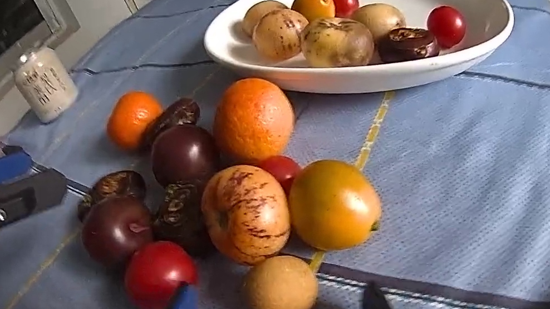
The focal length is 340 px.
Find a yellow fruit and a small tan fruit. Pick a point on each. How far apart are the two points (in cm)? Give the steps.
Yellow fruit: at (334, 203), depth ~ 12.9 cm
Small tan fruit: at (279, 290), depth ~ 12.3 cm
Difference across the image ~ 3.8 cm
Depth difference = 12.9 - 12.3 = 0.6 cm
Distance = sqrt(difference across the image**2 + depth difference**2) = sqrt(3.8**2 + 0.6**2) = 3.8 cm
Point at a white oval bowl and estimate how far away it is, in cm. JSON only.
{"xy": [490, 42], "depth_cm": 16.1}
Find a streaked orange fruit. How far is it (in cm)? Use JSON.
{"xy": [245, 214], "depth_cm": 12.7}
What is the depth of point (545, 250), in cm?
11.7
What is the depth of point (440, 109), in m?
0.190
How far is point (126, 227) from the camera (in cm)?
15.4
